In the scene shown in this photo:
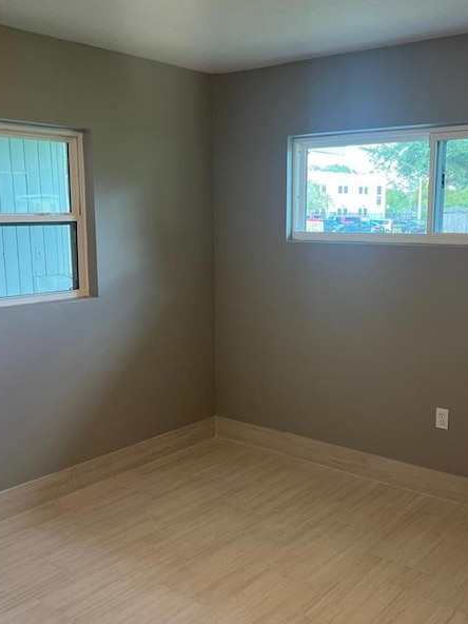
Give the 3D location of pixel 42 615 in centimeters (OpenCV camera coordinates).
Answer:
(-76, 120, 253)

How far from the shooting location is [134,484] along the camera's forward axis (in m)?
3.77

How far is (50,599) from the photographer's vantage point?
2.63 meters

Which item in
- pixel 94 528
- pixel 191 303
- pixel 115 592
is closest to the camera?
pixel 115 592

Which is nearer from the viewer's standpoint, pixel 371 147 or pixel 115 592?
pixel 115 592

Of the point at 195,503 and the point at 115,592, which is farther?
the point at 195,503

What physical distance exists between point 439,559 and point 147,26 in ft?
9.44

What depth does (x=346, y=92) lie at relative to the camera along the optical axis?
367 centimetres

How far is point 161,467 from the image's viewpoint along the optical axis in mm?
4039

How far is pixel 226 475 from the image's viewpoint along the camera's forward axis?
3.90 meters

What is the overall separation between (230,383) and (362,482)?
3.87ft

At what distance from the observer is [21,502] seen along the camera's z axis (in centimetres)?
340

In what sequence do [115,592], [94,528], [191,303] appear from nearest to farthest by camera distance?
[115,592], [94,528], [191,303]

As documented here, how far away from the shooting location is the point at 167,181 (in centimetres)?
405

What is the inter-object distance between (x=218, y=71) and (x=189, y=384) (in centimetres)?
208

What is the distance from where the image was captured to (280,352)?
13.7 feet

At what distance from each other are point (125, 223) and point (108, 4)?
1339 mm

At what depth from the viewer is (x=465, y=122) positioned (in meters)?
3.28

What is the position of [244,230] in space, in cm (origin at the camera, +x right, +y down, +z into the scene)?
(7, -55, 427)

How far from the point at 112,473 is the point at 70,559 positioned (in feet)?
3.10

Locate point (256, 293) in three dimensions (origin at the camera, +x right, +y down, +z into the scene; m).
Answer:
(0.15, -0.12, 4.26)

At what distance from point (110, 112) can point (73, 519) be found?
7.40 feet

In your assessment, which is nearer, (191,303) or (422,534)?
(422,534)
